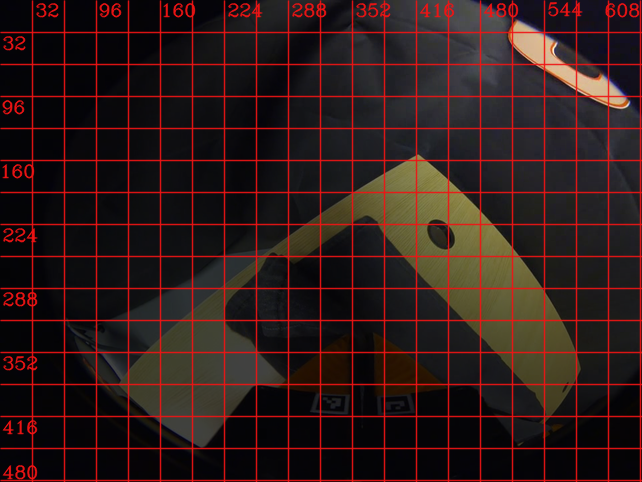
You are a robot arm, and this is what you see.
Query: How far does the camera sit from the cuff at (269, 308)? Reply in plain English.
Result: Close to 186mm.
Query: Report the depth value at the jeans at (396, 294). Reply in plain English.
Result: Its depth is about 245mm.
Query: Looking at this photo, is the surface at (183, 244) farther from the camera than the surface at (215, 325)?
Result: Yes.
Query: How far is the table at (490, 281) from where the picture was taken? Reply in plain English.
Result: Close to 274mm.
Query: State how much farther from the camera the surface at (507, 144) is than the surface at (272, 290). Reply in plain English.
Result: by 62mm
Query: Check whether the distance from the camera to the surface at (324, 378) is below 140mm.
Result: Yes.
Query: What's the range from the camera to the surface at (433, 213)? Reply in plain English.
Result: Depth: 322mm.
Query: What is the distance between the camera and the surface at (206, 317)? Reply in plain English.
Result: Roughly 198mm.
